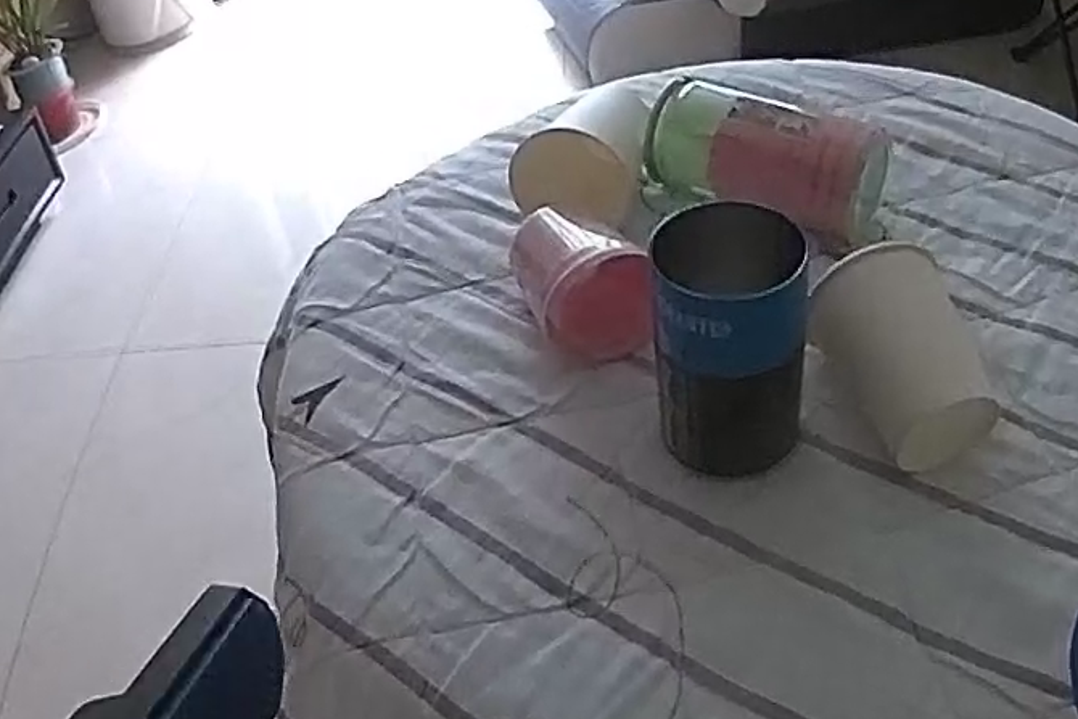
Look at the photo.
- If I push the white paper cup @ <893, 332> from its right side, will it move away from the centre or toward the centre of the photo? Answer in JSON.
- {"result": "toward the centre"}
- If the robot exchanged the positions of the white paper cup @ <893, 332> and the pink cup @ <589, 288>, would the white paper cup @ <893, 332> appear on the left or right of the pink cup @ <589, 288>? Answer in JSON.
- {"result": "left"}
